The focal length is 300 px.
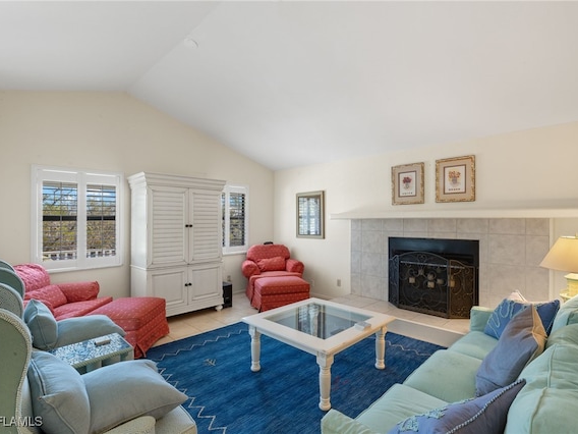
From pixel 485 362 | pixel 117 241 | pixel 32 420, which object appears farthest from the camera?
pixel 117 241

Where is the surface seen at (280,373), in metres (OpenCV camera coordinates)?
(-0.07, 1.36, 2.64)

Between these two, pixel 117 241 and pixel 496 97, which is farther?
pixel 117 241

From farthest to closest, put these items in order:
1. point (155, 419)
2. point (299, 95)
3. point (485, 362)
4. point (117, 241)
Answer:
1. point (117, 241)
2. point (299, 95)
3. point (485, 362)
4. point (155, 419)

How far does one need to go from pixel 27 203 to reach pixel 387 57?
4160 mm

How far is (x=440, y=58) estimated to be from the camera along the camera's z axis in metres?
2.47

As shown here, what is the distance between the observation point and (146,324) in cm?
311

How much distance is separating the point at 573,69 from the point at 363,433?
2983 millimetres

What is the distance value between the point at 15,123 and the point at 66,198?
3.07 feet

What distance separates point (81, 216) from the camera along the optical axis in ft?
13.0

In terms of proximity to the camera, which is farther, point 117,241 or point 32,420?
point 117,241

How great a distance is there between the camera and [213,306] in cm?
446

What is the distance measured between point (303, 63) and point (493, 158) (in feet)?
7.60

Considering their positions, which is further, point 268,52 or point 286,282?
point 286,282

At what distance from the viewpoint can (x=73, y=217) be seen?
3.91 meters

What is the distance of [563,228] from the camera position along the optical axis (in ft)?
9.52

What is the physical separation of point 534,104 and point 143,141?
15.4ft

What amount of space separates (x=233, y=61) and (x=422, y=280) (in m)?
3.36

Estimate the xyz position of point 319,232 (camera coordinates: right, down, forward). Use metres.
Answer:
(0.51, 0.27, 5.13)

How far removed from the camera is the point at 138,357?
9.82ft

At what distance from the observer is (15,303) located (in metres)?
1.46

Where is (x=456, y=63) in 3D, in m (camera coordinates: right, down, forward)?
(1.39, -1.27, 2.48)

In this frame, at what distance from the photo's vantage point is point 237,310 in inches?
177
